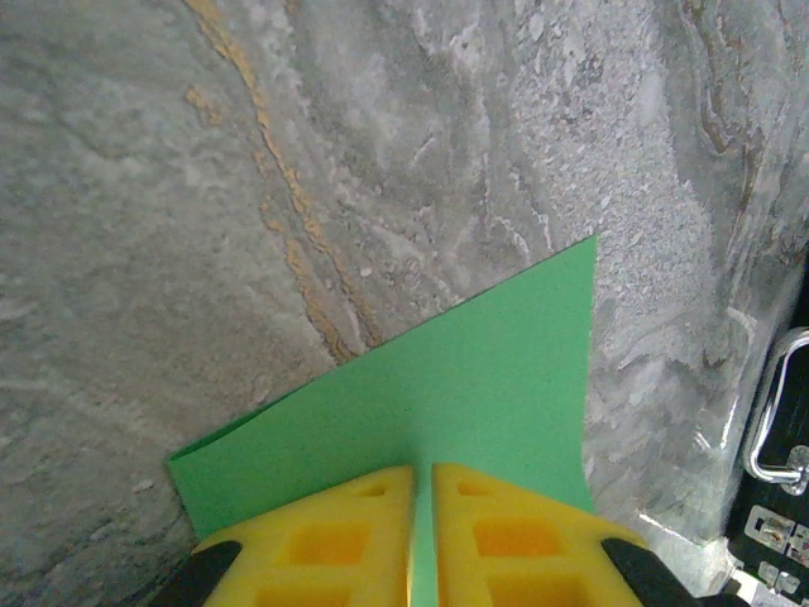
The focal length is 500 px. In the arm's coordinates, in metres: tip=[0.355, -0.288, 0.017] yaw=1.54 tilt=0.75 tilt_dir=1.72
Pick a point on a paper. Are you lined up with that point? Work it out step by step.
Paper: pixel (456, 393)
Going straight down, the gripper lands at: (410, 485)
Gap right in the image ≈ 0.012 m
Gap up in the image ≈ 0.015 m
Image right, in the arm's axes = (cos(yaw), sin(yaw)) = (cos(1.54), sin(1.54)) = (0.031, 1.000)
Image up, in the arm's axes = (-sin(yaw), cos(yaw)) = (-1.000, 0.031)
Move = gap right × image right + gap up × image up = 0.012 × (0.031, 1.000) + 0.015 × (-1.000, 0.031) = (-0.015, 0.012) m
New position = tip + move = (0.355, -0.288) + (-0.015, 0.012) = (0.340, -0.276) m
Length of the move = √((-0.015)² + 0.012²) = 0.019 m
Lined up (within 0.02 m)? 0.019 < 0.02, so yes
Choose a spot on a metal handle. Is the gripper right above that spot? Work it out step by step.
Metal handle: pixel (771, 405)
Going straight down, the gripper lands at: (410, 485)
Gap right in the image ≈ 0.284 m
Gap up in the image ≈ -0.091 m (measured in the arm's xy plane; from this camera angle, the point appears above the landing spot)
Image right, in the arm's axes = (cos(yaw), sin(yaw)) = (cos(1.54), sin(1.54)) = (0.031, 1.000)
Image up, in the arm's axes = (-sin(yaw), cos(yaw)) = (-1.000, 0.031)
Move = gap right × image right + gap up × image up = 0.284 × (0.031, 1.000) + (-0.091) × (-1.000, 0.031) = (0.100, 0.281) m
New position = tip + move = (0.355, -0.288) + (0.100, 0.281) = (0.455, -0.007) m
Length of the move = √(0.100² + 0.281²) = 0.298 m
Lined up (within 0.02 m)? 0.298 ≥ 0.02, so no
